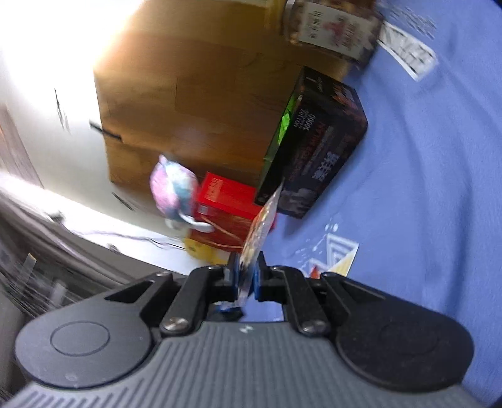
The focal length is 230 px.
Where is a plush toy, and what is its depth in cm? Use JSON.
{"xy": [173, 185], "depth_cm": 55.3}
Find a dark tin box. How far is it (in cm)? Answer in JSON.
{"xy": [323, 123], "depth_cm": 24.5}
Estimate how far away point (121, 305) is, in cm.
5.9
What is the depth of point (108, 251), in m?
0.940
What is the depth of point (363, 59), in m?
0.253
